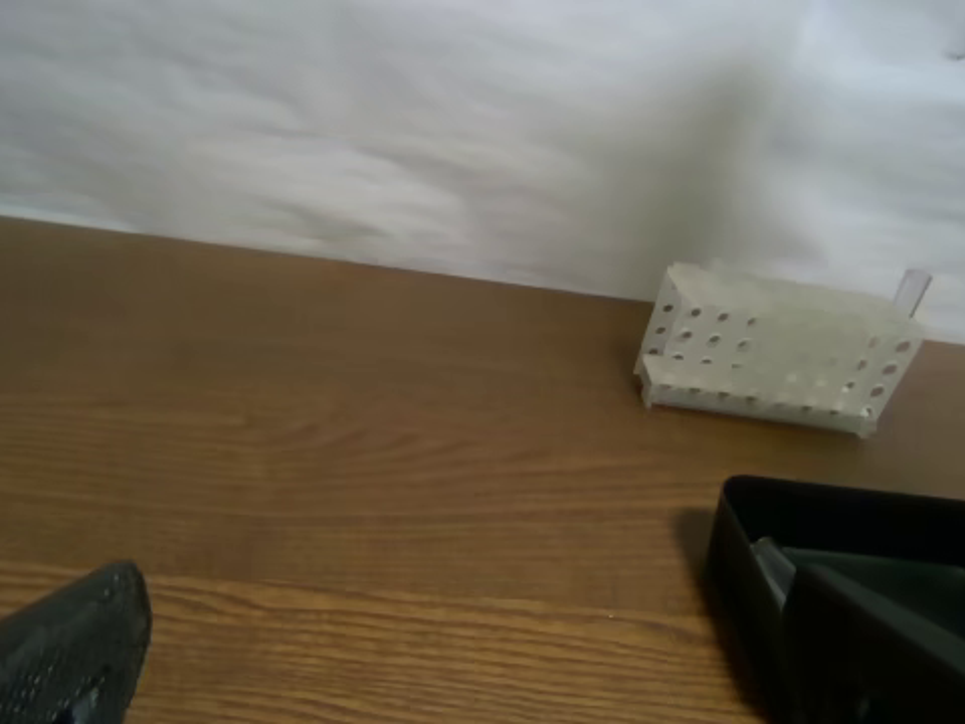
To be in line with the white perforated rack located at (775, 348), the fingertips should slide 22 centimetres right.
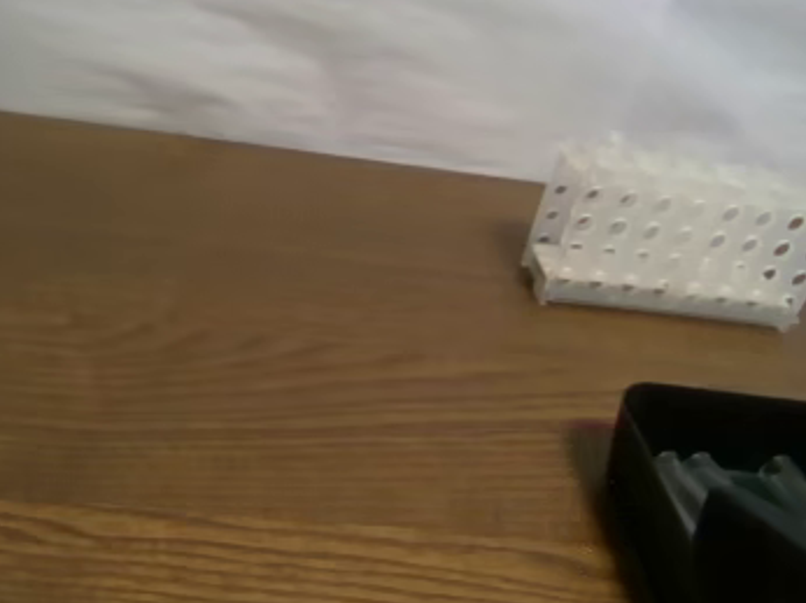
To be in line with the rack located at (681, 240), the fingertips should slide 22 centimetres right.
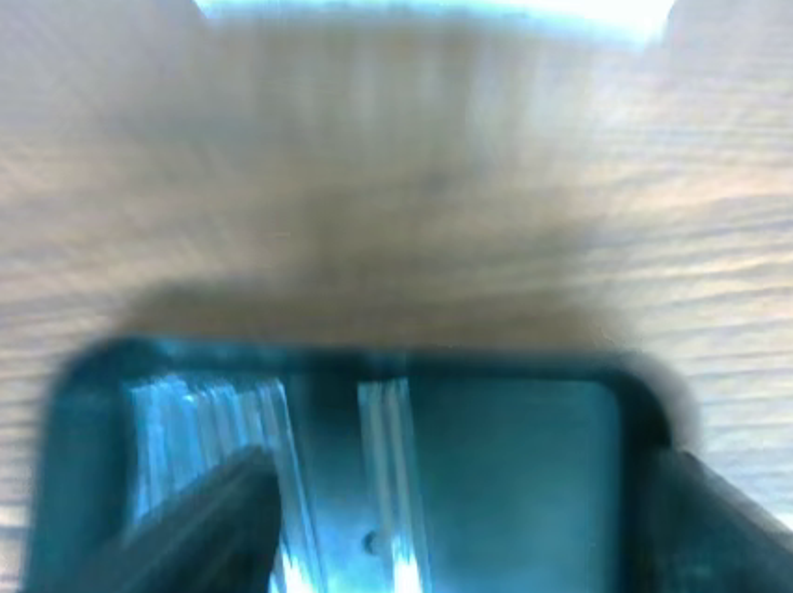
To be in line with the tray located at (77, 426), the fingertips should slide 12 centimetres left.
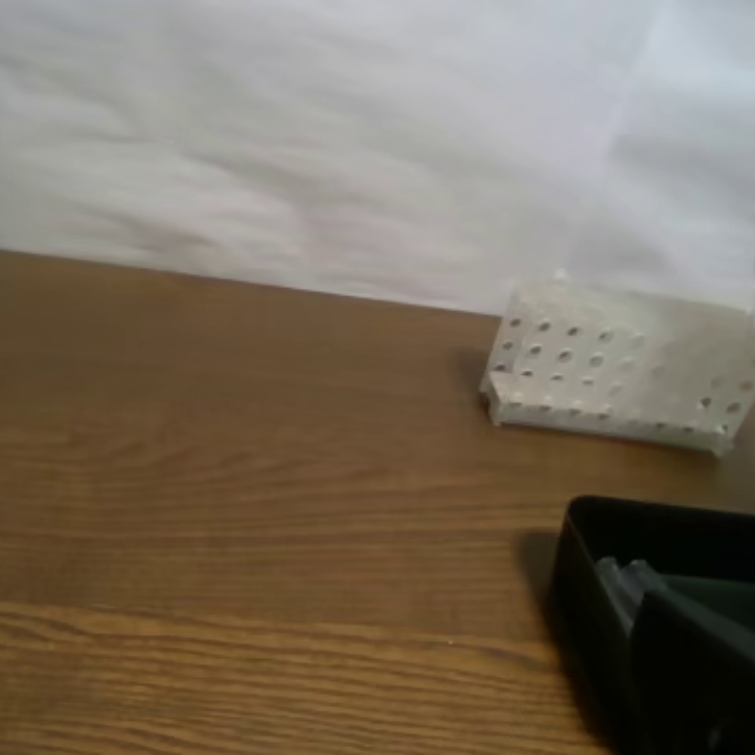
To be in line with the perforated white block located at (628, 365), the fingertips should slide 22 centimetres right.
